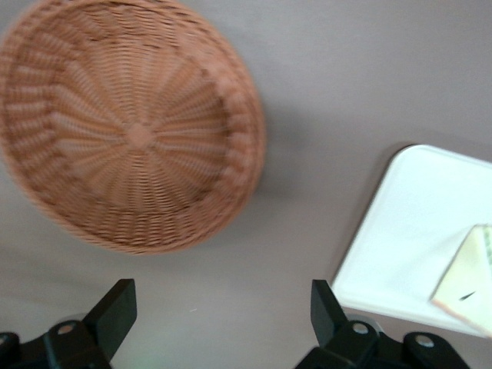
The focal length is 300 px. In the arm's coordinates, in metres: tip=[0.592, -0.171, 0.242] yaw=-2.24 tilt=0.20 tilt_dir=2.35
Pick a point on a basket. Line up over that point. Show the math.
Basket: at (132, 126)
Spot straight below the gripper: (240, 171)
Gap right in the picture: about -0.131 m
Gap up in the picture: about 0.049 m
Picture right, in the arm's axes = (cos(yaw), sin(yaw)) = (cos(-2.24), sin(-2.24)) = (-0.620, -0.784)
Picture up, in the arm's axes = (-sin(yaw), cos(yaw)) = (0.784, -0.620)
Move = gap right * picture right + gap up * picture up = -0.131 * (-0.620, -0.784) + 0.049 * (0.784, -0.620) = (0.120, 0.072) m
New position = tip + move = (0.592, -0.171) + (0.120, 0.072) = (0.712, -0.099) m
Distance to move = sqrt(0.120^2 + 0.072^2) = 0.140 m
Lined up before moving (within 0.02 m)? 0.140 >= 0.02, so no
